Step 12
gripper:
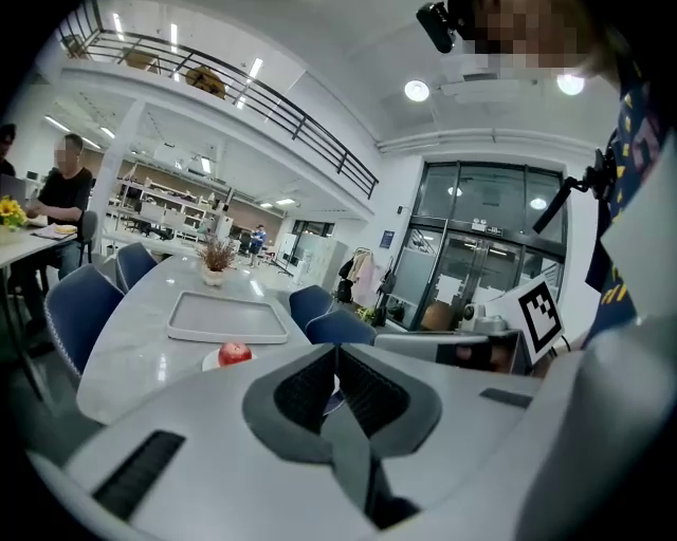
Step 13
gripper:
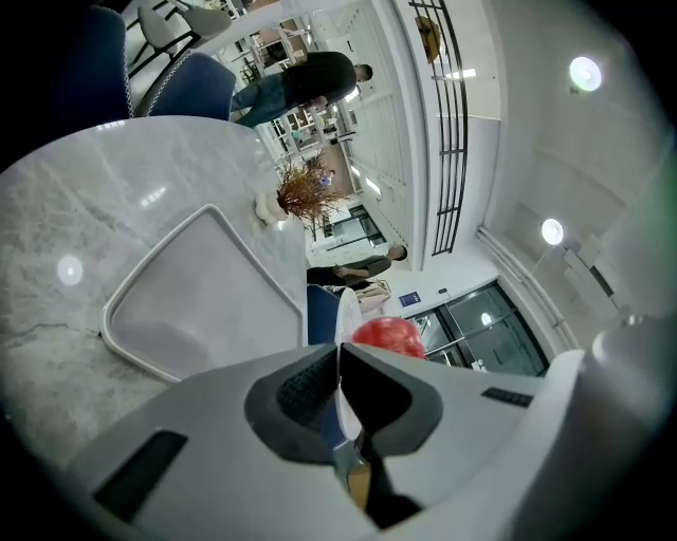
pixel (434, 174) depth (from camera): 2.21 m
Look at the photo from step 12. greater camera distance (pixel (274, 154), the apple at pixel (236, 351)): pixel (274, 154)
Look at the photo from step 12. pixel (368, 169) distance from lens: 4.04 m
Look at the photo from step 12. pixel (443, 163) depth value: 3.32 m
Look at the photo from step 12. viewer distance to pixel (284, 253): 5.96 m
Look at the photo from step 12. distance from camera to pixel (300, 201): 4.80 m
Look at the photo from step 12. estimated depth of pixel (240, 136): 1.87 m
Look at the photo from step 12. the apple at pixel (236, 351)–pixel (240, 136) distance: 3.04 m
